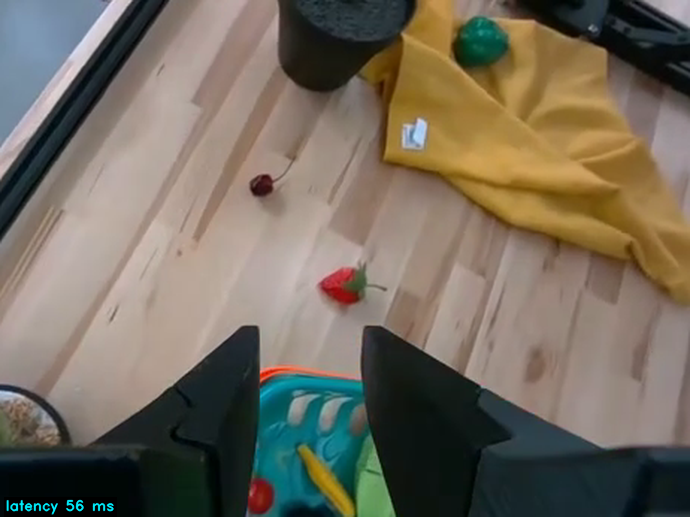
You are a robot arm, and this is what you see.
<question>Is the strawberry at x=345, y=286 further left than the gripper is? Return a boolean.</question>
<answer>false</answer>
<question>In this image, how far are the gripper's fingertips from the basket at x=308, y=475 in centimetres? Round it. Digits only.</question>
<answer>32</answer>
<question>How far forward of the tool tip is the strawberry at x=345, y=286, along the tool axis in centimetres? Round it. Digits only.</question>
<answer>28</answer>
